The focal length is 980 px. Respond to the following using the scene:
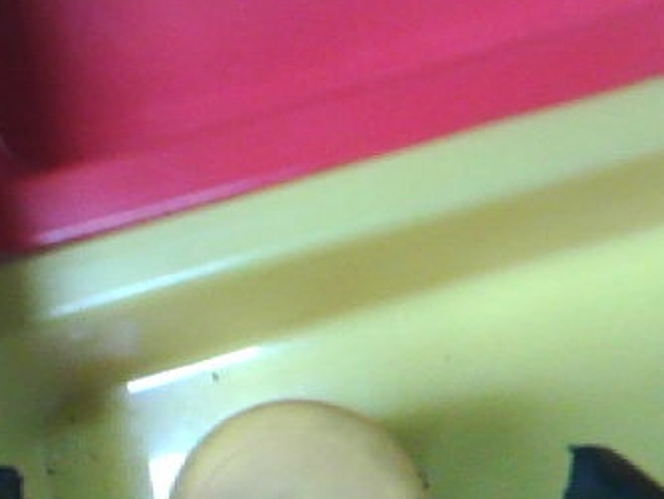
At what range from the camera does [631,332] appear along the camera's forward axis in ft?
0.70

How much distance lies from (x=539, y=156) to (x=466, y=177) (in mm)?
15

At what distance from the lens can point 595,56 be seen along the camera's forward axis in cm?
20.4

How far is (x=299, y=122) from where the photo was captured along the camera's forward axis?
203 mm

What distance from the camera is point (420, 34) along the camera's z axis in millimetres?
233

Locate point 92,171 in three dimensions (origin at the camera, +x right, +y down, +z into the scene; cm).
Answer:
(-4.9, -1.6, 20.0)

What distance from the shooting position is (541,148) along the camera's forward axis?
0.19 metres

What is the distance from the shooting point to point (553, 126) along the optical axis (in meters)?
0.19

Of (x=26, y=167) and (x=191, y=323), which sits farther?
(x=26, y=167)

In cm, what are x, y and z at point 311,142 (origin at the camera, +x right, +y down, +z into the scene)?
(-0.4, -2.2, 20.0)

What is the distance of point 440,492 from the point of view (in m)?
0.21

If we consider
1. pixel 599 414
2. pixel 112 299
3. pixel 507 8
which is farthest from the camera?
pixel 507 8

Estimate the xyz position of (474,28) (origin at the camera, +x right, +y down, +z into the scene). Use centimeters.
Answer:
(3.3, -5.2, 23.2)

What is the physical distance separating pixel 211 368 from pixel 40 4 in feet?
0.32

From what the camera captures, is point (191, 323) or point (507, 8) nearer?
point (191, 323)

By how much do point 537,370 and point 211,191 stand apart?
0.263 feet

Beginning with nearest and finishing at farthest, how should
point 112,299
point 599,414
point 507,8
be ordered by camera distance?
point 112,299
point 599,414
point 507,8

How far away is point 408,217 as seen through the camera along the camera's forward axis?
0.19 metres

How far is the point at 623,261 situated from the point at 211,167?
0.301 feet

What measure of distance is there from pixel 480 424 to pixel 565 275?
38 millimetres

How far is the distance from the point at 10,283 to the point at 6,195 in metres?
0.02

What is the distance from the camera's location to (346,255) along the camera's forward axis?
0.642 ft
